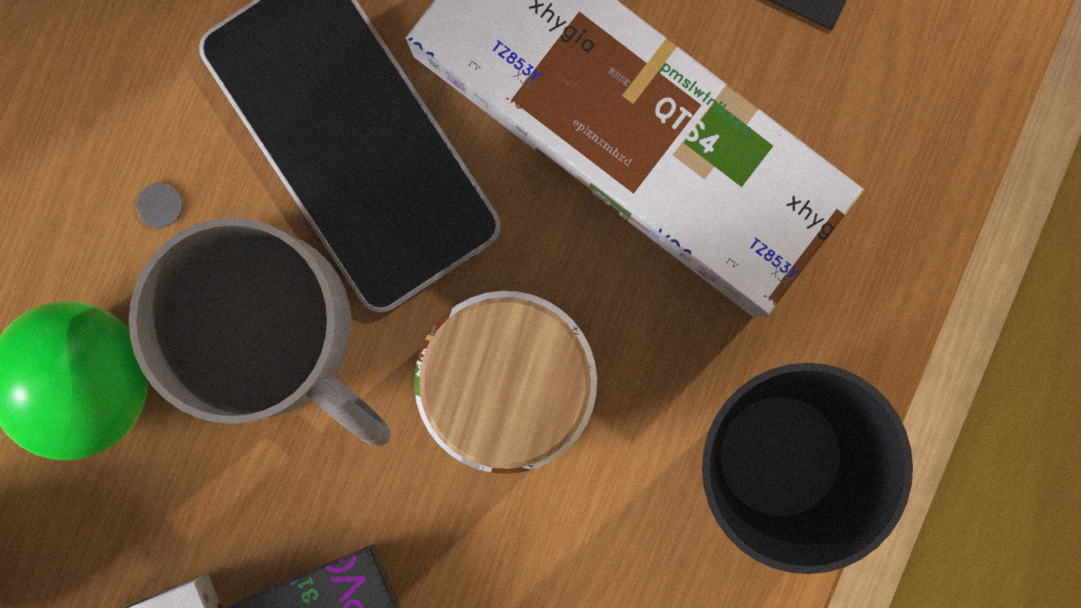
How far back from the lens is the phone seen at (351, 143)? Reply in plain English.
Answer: The estimated depth of the phone seen at (351, 143) from the camera is 1047 millimetres.
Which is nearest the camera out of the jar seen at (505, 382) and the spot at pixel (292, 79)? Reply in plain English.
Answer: Of the jar seen at (505, 382) and the spot at pixel (292, 79), the one in front from the camera's view is the jar seen at (505, 382).
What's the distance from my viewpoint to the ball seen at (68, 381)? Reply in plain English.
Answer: Relative to the camera, the ball seen at (68, 381) sits at a depth of 987 millimetres.
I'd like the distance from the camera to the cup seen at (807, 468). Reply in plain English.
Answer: The cup seen at (807, 468) sits 1048 millimetres from the camera.
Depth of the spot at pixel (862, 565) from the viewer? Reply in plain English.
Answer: The distance from the camera to the spot at pixel (862, 565) is 1986 millimetres.
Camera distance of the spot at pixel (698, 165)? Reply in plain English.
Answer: The spot at pixel (698, 165) appears at a camera distance of 988 millimetres.
